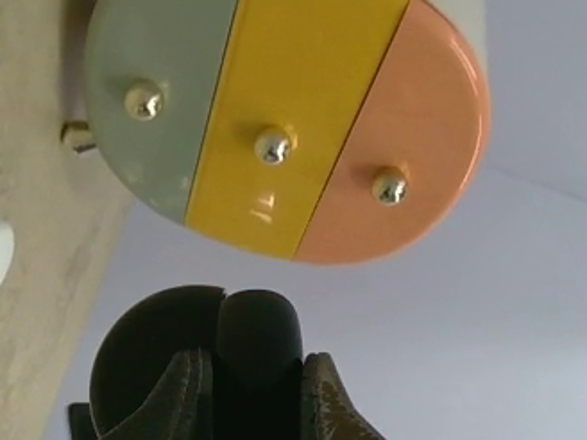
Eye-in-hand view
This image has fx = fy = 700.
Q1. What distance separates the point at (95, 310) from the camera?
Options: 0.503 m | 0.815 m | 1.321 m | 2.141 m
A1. 0.815 m

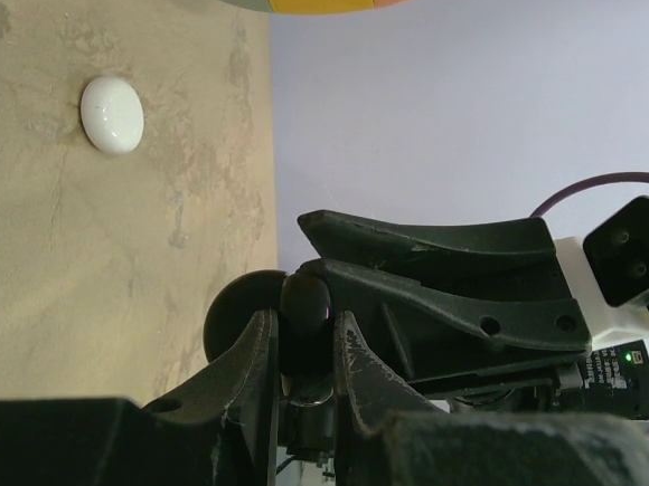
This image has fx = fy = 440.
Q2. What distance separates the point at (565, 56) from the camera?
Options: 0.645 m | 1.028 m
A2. 0.645 m

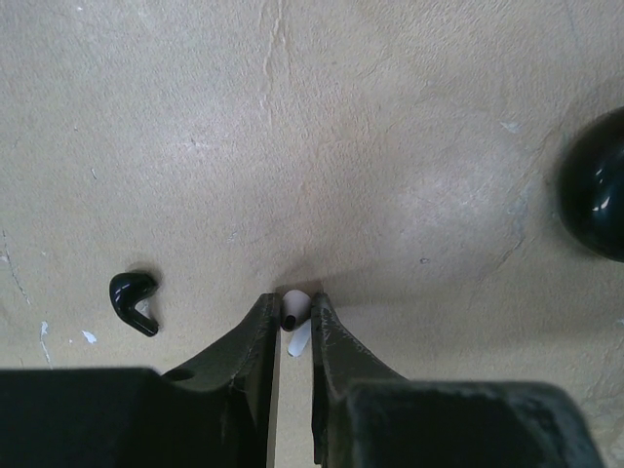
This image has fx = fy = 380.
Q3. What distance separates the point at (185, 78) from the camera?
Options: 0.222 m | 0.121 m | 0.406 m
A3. 0.121 m

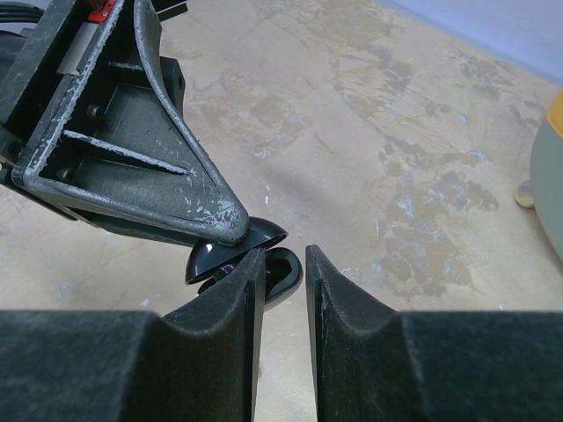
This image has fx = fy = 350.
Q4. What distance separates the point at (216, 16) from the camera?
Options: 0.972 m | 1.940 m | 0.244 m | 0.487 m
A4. 0.487 m

